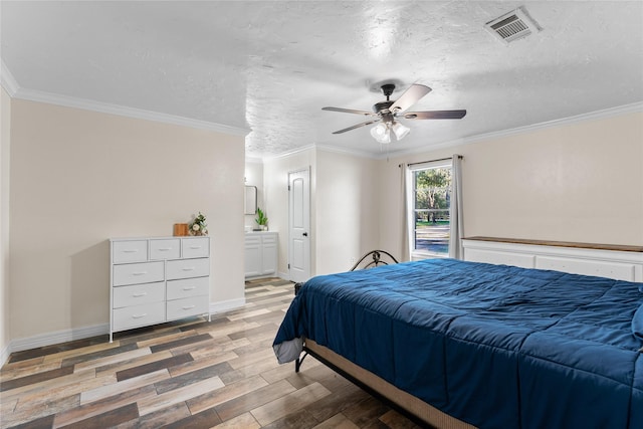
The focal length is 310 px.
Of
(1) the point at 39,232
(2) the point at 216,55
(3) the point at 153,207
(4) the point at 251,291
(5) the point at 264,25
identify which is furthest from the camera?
(4) the point at 251,291

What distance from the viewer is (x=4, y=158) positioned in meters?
2.81

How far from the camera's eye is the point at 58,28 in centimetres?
201

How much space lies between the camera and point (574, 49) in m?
2.25

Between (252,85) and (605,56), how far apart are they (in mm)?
2814

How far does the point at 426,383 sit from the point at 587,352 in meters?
0.69

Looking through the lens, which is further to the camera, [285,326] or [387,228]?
[387,228]

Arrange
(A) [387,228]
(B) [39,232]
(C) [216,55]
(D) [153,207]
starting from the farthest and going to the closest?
(A) [387,228]
(D) [153,207]
(B) [39,232]
(C) [216,55]

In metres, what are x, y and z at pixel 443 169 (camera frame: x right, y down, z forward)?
(2.08, -0.77, 5.36)

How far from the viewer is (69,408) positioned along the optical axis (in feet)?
6.93

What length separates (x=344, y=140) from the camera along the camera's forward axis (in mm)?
5055

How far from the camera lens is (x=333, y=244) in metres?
5.57

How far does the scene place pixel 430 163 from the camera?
5348 millimetres

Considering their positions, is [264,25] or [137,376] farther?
[137,376]

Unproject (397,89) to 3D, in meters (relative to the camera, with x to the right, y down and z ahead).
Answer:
(0.72, -1.18, 2.97)

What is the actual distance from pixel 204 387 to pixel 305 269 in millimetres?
3214

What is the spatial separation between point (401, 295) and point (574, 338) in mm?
863

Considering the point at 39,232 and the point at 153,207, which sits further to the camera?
the point at 153,207

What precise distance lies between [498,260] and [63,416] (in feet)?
15.1

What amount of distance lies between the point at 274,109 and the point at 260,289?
10.0ft

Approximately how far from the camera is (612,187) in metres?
3.55

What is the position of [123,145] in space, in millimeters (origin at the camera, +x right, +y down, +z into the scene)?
(-2222, -776, 3512)

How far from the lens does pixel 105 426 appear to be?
6.32ft
